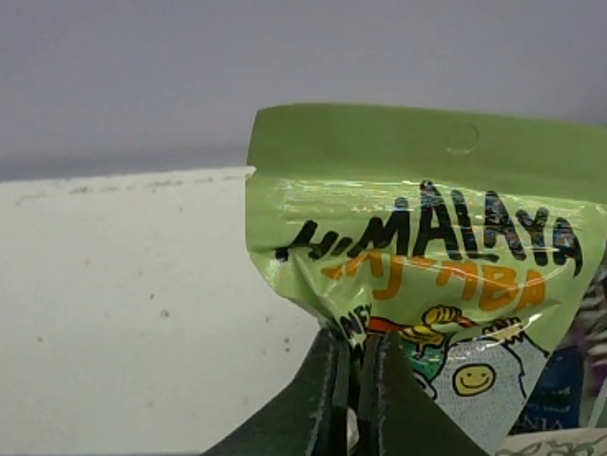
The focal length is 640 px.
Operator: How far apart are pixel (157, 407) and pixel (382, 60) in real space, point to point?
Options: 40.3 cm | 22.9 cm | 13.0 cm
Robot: 40.3 cm
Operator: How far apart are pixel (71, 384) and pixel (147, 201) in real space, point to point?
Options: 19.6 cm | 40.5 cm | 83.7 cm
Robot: 19.6 cm
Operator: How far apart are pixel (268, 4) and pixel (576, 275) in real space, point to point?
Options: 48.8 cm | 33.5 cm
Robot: 48.8 cm
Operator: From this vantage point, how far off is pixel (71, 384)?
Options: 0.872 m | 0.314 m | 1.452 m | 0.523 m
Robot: 0.523 m
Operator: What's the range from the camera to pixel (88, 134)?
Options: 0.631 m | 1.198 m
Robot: 0.631 m
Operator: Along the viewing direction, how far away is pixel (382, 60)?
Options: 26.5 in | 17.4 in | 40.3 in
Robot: 26.5 in
